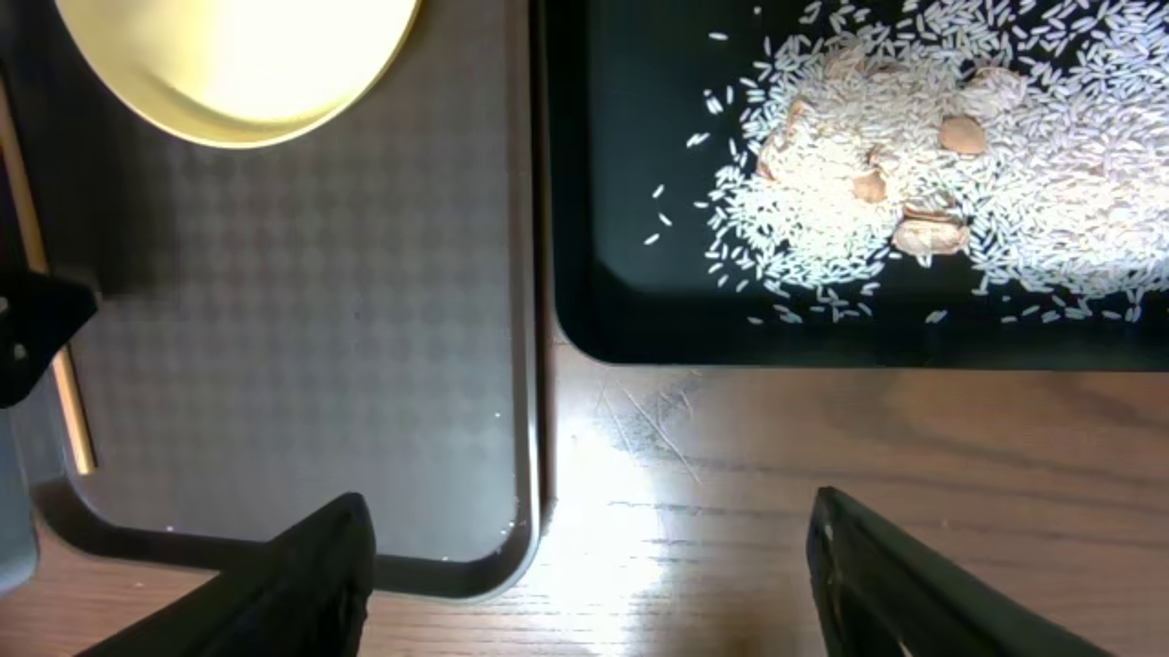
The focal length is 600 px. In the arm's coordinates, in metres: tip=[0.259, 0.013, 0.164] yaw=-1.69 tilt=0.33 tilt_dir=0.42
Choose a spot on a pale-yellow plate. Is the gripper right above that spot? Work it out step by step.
Pale-yellow plate: pixel (238, 72)
Spot straight below the gripper: (642, 361)
Gap right in the image ≈ -0.193 m
Gap up in the image ≈ 0.124 m
Image right, in the arm's axes = (cos(yaw), sin(yaw)) = (cos(-1.69), sin(-1.69)) = (-0.119, -0.993)
Image up, in the arm's axes = (-sin(yaw), cos(yaw)) = (0.993, -0.119)
Move = gap right × image right + gap up × image up = -0.193 × (-0.119, -0.993) + 0.124 × (0.993, -0.119) = (0.146, 0.177) m
Target = tip + move = (0.259, 0.013) + (0.146, 0.177) = (0.405, 0.190) m
Distance to move = √(0.146² + 0.177²) = 0.229 m
Lined up (within 0.02 m)? 0.229 ≥ 0.02, so no
